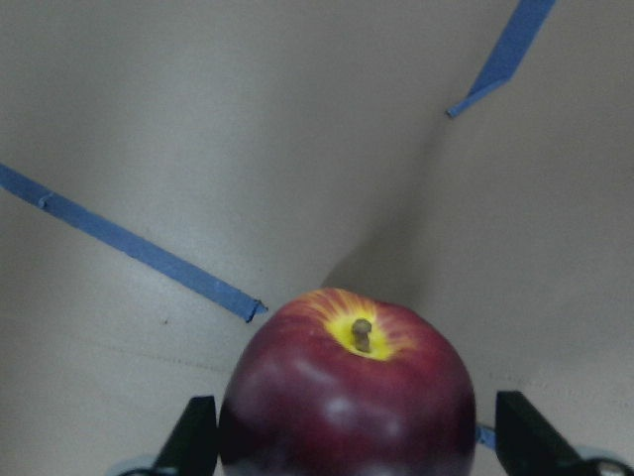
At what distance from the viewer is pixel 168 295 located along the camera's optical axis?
191 millimetres

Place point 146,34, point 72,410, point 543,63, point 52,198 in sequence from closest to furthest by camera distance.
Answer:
point 543,63 → point 146,34 → point 52,198 → point 72,410

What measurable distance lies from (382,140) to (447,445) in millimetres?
98

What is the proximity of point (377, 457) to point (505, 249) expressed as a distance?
0.087 m

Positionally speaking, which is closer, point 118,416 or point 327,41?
point 327,41

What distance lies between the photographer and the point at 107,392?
20.8 cm

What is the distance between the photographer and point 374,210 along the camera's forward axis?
16.8cm

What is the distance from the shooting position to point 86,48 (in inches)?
6.86

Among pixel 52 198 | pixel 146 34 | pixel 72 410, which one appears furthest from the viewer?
pixel 72 410

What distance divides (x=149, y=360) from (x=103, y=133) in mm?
97

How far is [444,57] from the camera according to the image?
15.2 cm

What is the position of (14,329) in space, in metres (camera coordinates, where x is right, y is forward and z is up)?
(-0.140, 0.210, -0.042)

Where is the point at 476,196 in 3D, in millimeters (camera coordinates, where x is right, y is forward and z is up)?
(55, 160, 14)

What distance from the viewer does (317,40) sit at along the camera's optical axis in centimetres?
15.8

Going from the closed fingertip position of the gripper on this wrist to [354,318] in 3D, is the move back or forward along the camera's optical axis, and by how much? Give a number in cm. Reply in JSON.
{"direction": "back", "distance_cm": 2.0}

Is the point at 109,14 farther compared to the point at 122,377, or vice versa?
the point at 122,377

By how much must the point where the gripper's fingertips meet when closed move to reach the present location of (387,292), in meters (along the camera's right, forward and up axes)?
(0.014, 0.013, 0.037)

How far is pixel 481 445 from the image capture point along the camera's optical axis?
0.180m

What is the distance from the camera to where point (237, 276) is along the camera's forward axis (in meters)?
0.184

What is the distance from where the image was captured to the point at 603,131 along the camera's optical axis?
0.487 ft

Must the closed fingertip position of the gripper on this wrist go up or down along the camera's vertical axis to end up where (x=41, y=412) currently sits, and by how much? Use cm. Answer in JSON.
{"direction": "down", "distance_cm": 2.5}

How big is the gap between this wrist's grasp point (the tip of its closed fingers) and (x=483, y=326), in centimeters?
5.6

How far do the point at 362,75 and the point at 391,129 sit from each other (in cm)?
2.1

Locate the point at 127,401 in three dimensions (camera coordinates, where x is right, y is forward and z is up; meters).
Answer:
(-0.086, 0.207, -0.073)

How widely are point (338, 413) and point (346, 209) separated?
0.254 feet

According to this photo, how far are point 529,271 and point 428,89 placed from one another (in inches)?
2.85

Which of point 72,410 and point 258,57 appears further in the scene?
point 72,410
